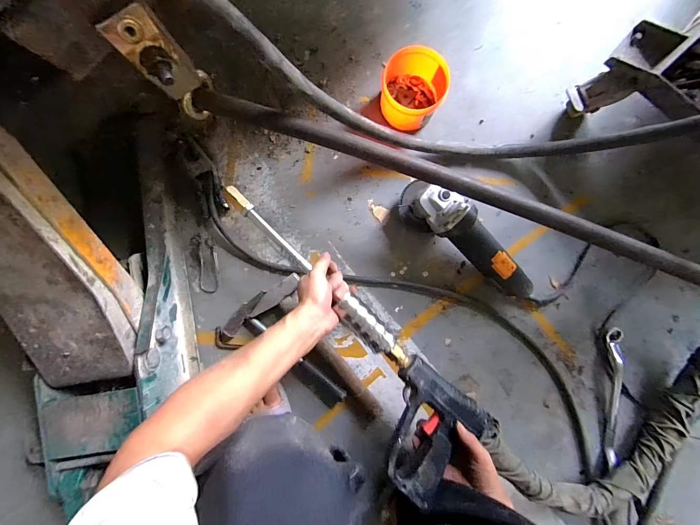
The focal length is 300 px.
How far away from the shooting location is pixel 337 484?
0.773 ft

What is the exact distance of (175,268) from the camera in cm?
56.1

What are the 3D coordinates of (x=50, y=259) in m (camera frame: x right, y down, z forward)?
(-0.358, -0.004, 0.363)

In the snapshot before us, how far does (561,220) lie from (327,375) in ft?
1.50

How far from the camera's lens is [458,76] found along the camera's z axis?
576mm

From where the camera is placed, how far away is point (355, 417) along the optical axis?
0.56 meters

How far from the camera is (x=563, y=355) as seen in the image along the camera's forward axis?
0.57 m

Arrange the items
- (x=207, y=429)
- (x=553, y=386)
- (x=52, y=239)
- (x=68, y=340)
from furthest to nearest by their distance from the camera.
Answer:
(x=553, y=386), (x=68, y=340), (x=52, y=239), (x=207, y=429)

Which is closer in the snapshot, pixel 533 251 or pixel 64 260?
pixel 64 260

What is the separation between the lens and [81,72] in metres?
0.32

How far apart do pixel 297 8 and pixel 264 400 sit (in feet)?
2.35

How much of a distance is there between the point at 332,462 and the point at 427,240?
433 millimetres

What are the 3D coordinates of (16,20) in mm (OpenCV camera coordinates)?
(-272, -198, 248)

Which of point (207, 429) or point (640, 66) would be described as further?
point (640, 66)

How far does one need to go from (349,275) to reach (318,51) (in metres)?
0.43

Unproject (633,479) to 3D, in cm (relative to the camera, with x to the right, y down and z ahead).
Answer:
(46.1, 35.2, 49.4)

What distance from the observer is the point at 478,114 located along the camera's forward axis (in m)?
0.58

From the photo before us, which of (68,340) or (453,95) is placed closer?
(68,340)

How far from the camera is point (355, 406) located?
1.828ft

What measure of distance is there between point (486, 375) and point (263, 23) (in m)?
0.76

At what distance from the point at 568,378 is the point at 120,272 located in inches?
30.51

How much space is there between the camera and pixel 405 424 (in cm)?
44.4

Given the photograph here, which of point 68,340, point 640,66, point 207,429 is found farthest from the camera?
point 640,66
